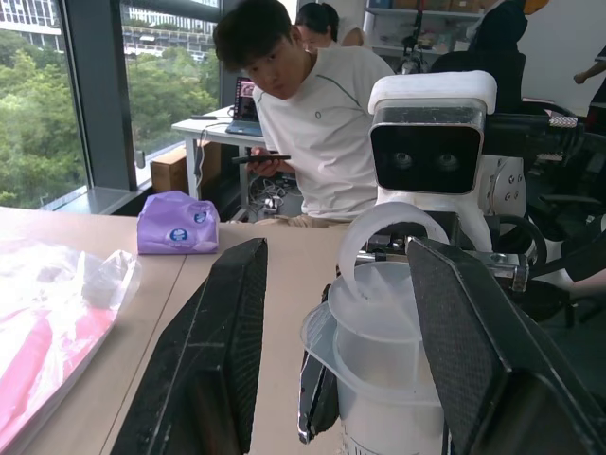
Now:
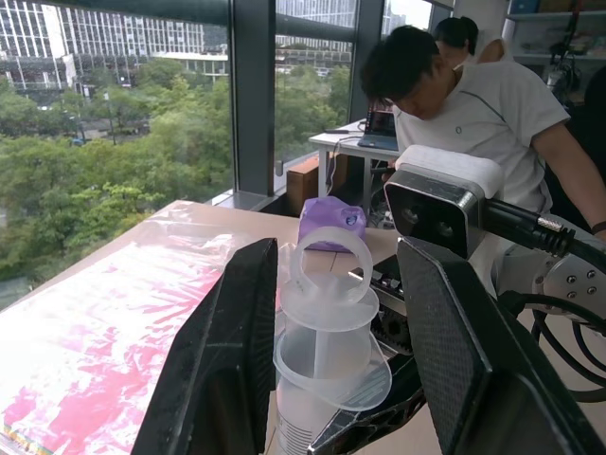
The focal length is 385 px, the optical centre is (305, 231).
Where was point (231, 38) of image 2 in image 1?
[63, 6]
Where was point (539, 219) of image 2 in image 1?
moved
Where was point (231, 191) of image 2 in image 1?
[84, 187]
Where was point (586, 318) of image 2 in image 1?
moved
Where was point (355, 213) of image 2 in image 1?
[204, 209]
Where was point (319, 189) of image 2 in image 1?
[189, 180]
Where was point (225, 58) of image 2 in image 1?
[58, 29]
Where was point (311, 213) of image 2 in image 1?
[151, 213]
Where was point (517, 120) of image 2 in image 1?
hidden
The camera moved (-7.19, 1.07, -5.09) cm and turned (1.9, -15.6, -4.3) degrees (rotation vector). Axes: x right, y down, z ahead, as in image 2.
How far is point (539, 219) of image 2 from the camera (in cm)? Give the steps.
Match in image 1: it moved, so can't triangulate
Estimated depth ≈ 12.8 cm
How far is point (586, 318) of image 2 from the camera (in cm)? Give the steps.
Match in image 1: it moved, so can't triangulate
Estimated depth ≈ 21.9 cm
